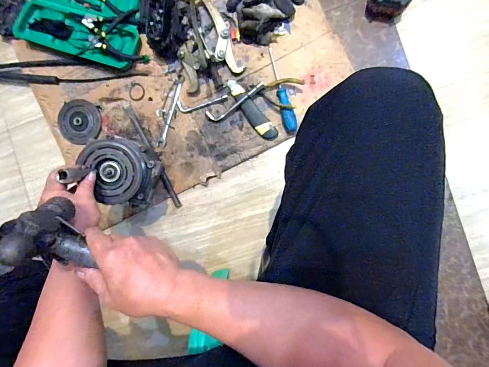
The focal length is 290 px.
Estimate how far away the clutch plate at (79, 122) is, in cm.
71.5
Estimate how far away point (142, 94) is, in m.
0.715
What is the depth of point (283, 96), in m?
0.640
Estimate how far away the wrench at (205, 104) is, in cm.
67.7
